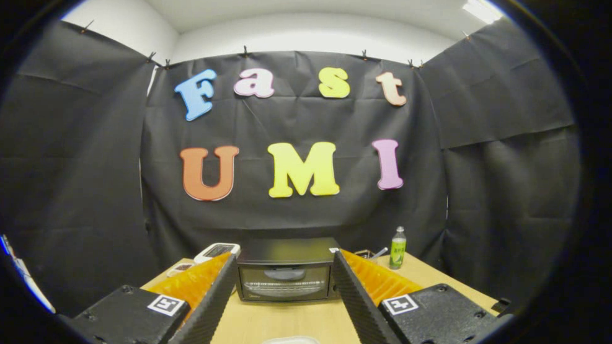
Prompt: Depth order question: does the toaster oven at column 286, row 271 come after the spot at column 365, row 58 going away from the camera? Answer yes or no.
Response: No

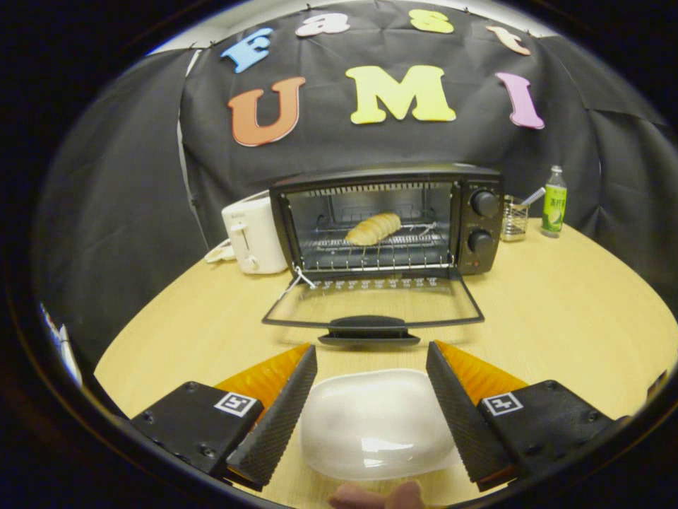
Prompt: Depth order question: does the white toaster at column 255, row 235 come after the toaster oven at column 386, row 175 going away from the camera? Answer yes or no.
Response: Yes

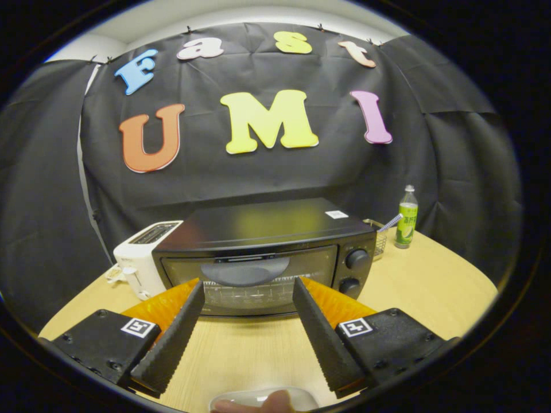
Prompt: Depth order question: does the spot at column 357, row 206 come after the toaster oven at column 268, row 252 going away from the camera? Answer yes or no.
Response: Yes

